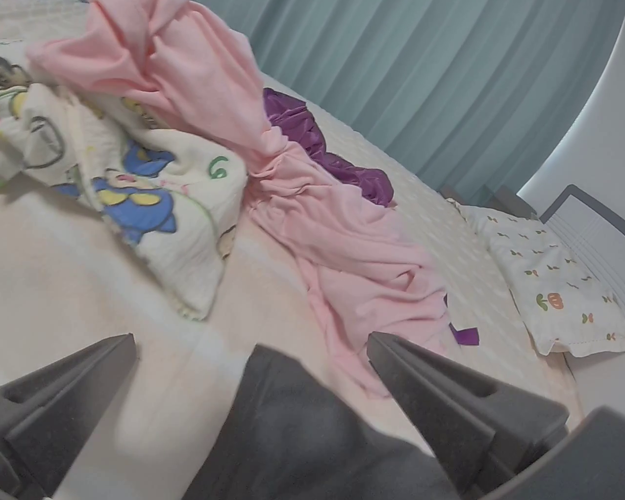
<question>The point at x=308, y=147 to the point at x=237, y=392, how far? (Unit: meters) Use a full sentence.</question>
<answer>Between the point at x=308, y=147 and the point at x=237, y=392, the distance is 0.198 m.</answer>
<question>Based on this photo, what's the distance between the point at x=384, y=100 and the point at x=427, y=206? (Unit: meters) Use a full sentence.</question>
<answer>The point at x=384, y=100 and the point at x=427, y=206 sit about 0.780 m from each other.</answer>
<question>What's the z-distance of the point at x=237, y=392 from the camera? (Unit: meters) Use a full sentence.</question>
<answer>In this image, the depth of the point at x=237, y=392 is roughly 0.103 m.</answer>
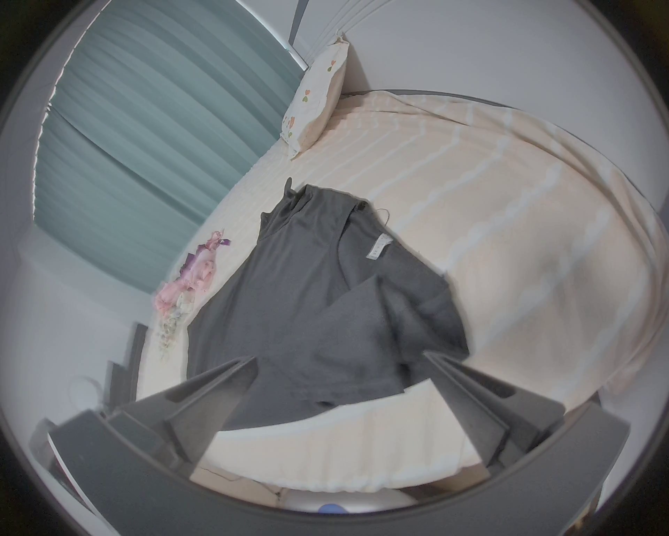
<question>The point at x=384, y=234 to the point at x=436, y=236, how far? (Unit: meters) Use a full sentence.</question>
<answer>Between the point at x=384, y=234 and the point at x=436, y=236, the distance is 0.060 m.</answer>
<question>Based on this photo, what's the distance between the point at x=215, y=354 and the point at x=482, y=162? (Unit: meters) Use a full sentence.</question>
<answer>The point at x=215, y=354 and the point at x=482, y=162 sit about 0.557 m from each other.</answer>
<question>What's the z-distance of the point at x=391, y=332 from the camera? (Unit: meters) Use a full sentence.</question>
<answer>In this image, the depth of the point at x=391, y=332 is roughly 0.153 m.</answer>
